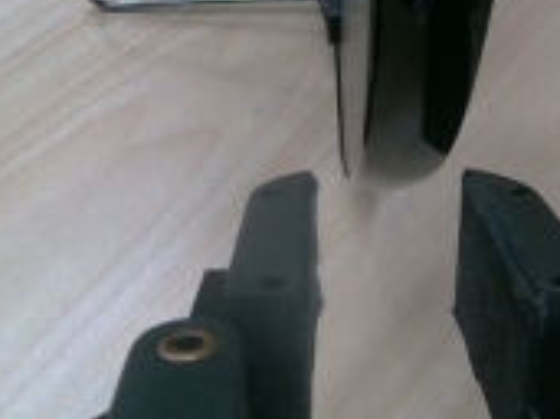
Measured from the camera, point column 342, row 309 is 182 mm away.
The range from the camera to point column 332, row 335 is 179 mm.
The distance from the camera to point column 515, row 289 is 77 mm.
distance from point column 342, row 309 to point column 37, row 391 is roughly 75 mm
